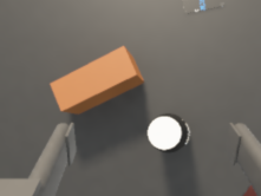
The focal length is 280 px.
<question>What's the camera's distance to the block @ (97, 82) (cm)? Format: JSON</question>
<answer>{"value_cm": 36.2}</answer>
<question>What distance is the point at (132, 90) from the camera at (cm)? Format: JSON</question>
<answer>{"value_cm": 40.8}</answer>
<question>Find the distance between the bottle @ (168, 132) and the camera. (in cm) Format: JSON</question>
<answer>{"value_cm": 25.7}</answer>
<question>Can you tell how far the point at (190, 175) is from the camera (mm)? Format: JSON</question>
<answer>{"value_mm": 375}</answer>
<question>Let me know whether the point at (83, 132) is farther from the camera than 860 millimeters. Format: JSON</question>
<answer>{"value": false}</answer>
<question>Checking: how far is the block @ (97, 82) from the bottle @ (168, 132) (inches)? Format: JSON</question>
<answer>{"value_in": 5.5}</answer>
